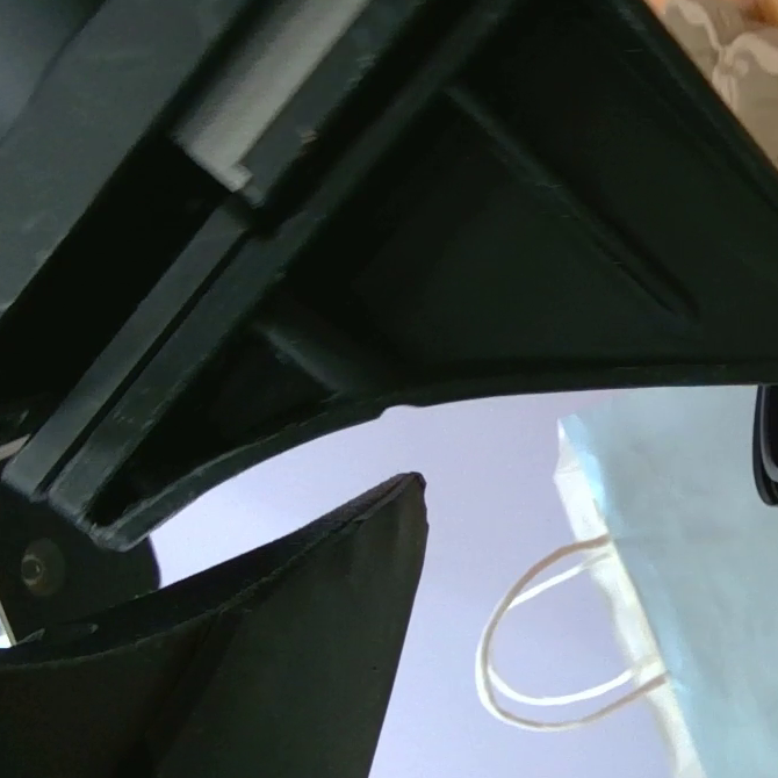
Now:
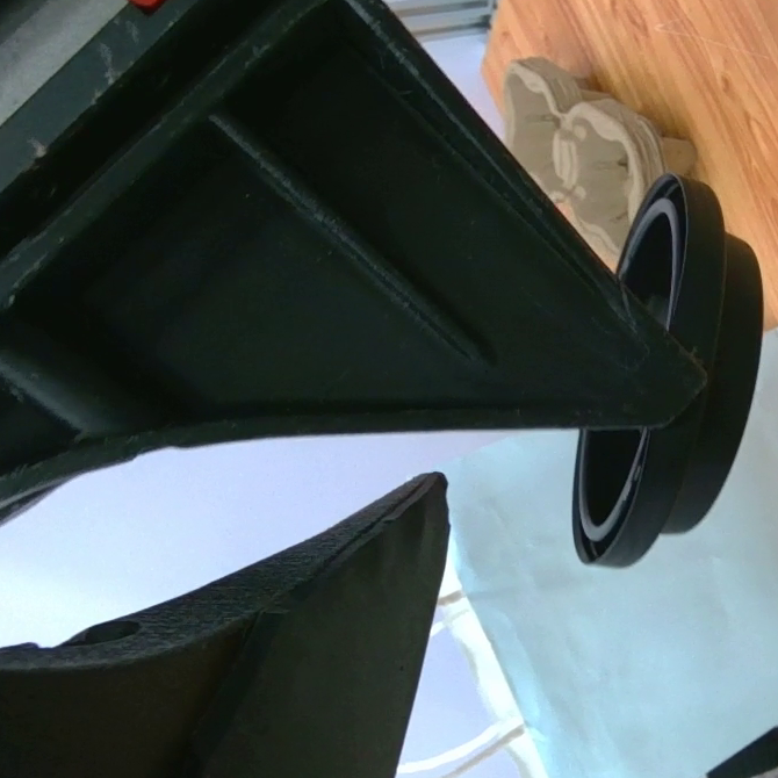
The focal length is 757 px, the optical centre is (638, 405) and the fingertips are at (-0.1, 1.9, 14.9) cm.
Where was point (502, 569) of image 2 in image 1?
[649, 516]
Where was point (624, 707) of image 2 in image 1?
[767, 667]
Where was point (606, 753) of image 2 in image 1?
[748, 710]
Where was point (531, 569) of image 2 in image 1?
[679, 518]
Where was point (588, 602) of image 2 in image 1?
[735, 556]
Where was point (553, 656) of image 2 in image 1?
[698, 609]
